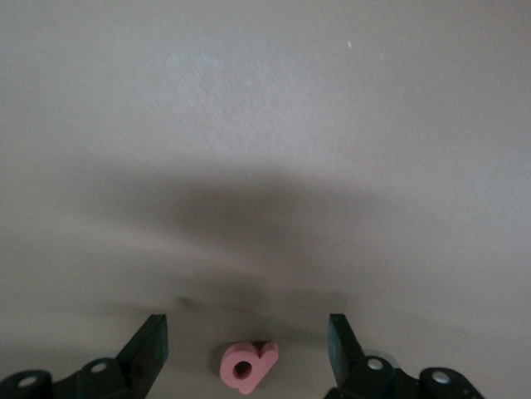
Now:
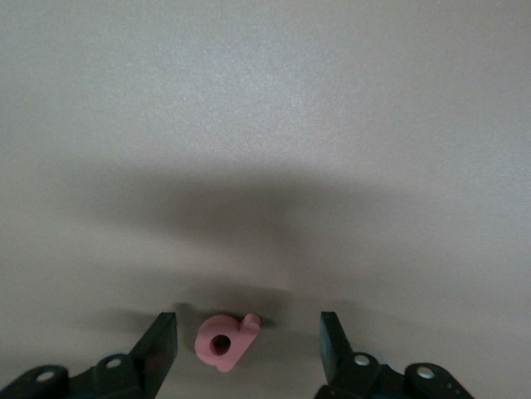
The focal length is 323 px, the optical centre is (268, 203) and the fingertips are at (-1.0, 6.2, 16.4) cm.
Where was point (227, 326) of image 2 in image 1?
[249, 353]
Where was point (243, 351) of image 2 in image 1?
[263, 374]
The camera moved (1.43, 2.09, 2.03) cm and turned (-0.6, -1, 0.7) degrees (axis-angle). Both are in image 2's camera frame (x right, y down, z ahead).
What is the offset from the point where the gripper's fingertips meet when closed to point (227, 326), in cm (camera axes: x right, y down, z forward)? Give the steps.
Match in image 1: (249, 353)
Lens distortion: small
Without the rotation = (249, 353) rotated by (0.6, 1, -0.7) degrees = (257, 349)
Shift in x = 257 - 227 = 30 px
Pixels from centre = 257 - 268 = -11 px
Depth = (focal length * move right - pixels from centre * move ahead) / shift = (323 * 1.43 - (-11) * 2.03) / 30 = (461.89 - (-22.33)) / 30 = 484.22 / 30 = 16.1 cm
Right of the camera = (x - centre x) * depth / focal length = (227 - 268) * 16.1 / 323 = -2.0 cm
Down from the camera = (y - centre y) * depth / focal length = (326 - 203) * 16.1 / 323 = 6.1 cm
From the fingertips = (right, down, depth) - fingertips = (-2.0, 6.1, 16.1) - (-1.0, 6.2, 16.4) = (-1.0, -0.1, -0.3) cm
Would closing now pinch that exact spot? yes
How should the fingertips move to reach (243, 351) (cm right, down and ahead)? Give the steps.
Match in image 1: (263, 374)
Lens distortion: small
Without the rotation = (263, 374) rotated by (0.6, 1, -0.7) degrees = (271, 370)
Shift in x = 271 - 243 = 28 px
Pixels from centre = 271 - 268 = 3 px
Depth = (focal length * move right - pixels from centre * move ahead) / shift = (323 * 1.43 - 3 * 2.03) / 28 = (461.89 - 6.09) / 28 = 455.8 / 28 = 16.3 cm
Right of the camera = (x - centre x) * depth / focal length = (243 - 268) * 16.3 / 323 = -1.3 cm
Down from the camera = (y - centre y) * depth / focal length = (351 - 203) * 16.3 / 323 = 7.5 cm
From the fingertips = (right, down, depth) - fingertips = (-1.3, 7.5, 16.3) - (-1.0, 6.2, 16.4) = (-0.3, 1.3, -0.1) cm
Would closing now pinch that exact spot? maybe
